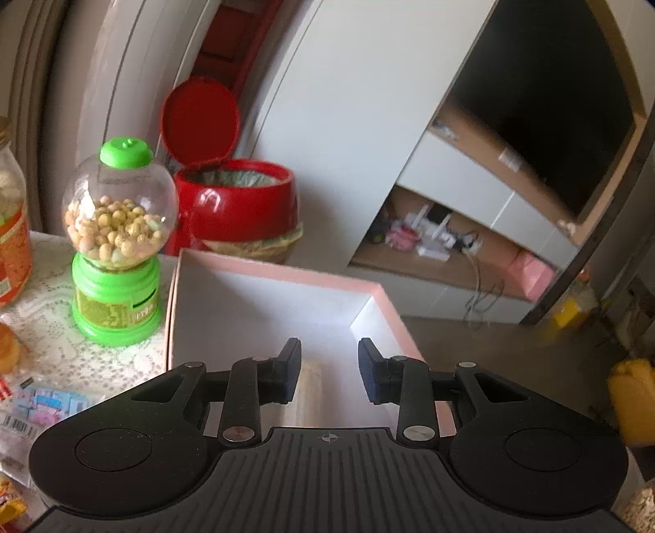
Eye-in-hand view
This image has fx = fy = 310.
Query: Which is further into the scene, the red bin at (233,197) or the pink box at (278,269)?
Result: red bin
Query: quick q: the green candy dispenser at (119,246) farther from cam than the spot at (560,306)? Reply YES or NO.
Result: NO
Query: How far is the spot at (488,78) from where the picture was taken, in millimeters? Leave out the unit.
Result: 840
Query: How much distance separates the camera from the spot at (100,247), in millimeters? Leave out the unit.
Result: 148
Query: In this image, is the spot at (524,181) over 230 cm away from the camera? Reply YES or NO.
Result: NO
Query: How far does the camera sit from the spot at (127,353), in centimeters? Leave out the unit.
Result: 19.1
